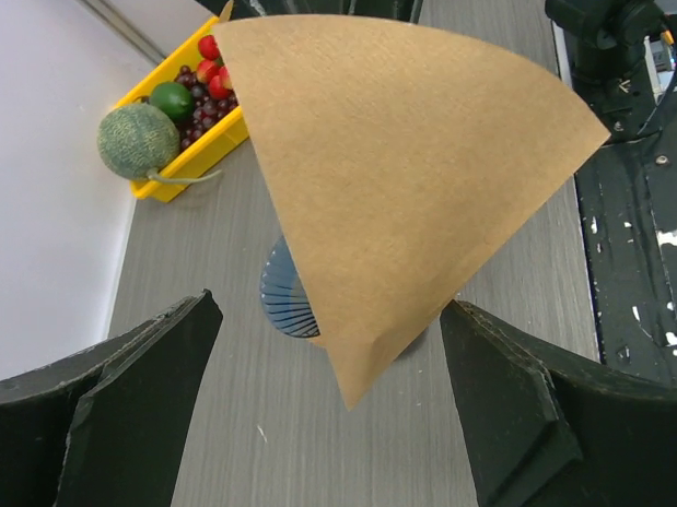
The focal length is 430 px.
Could you estimate how far the surface at x=654, y=205 is from the camera?
=> around 41.6 cm
depth from camera for the surface at x=565, y=464
=> around 7.4 cm
Is the surface at x=432, y=275 located more distant from the camera compared to the surface at x=36, y=498?
=> yes
How far is the surface at x=457, y=98 away from the surface at x=23, y=160?
=> around 75.2 cm
